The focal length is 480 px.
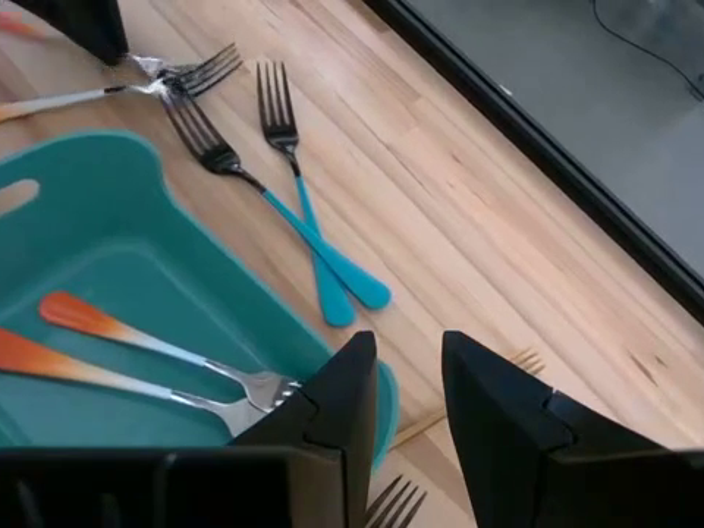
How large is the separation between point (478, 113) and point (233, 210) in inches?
9.69

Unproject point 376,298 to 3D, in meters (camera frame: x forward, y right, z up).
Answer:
(0.313, 0.016, -0.023)

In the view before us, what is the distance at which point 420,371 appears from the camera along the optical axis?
0.991ft

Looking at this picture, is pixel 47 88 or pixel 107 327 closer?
pixel 107 327

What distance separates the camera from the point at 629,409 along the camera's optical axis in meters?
0.328

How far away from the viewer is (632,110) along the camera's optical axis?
1981 mm

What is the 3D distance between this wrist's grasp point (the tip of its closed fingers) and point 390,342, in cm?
20.1

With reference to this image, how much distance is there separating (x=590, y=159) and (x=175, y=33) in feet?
5.716

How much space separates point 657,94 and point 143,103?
241.9cm

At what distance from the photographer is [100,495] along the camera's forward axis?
0.036 m

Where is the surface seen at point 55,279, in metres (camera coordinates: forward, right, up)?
(0.267, -0.164, -0.009)

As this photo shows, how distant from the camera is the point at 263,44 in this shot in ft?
1.316

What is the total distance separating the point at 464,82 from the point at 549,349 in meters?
0.253

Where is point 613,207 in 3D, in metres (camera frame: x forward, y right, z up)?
(0.402, 0.227, 0.049)

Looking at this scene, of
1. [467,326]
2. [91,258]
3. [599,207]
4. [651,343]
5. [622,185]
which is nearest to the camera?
[91,258]

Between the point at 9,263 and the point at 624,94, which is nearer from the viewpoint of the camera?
the point at 9,263

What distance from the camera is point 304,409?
0.222 feet

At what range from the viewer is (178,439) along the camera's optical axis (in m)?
0.246

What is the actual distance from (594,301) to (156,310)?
316 mm

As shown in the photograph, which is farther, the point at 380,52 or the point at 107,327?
the point at 380,52

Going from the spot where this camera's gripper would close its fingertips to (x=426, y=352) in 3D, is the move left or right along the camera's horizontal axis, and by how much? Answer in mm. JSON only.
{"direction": "right", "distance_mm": 34}

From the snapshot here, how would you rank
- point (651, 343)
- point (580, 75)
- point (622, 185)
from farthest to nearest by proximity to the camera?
point (580, 75), point (622, 185), point (651, 343)

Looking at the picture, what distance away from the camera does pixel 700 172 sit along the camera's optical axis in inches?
75.58

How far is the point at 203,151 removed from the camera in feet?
1.104

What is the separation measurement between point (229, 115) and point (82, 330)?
0.185 metres

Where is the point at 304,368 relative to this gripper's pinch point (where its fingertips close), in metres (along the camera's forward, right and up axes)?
(0.150, -0.041, -0.038)

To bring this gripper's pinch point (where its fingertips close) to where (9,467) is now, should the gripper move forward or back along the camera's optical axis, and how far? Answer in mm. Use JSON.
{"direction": "back", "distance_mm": 73}
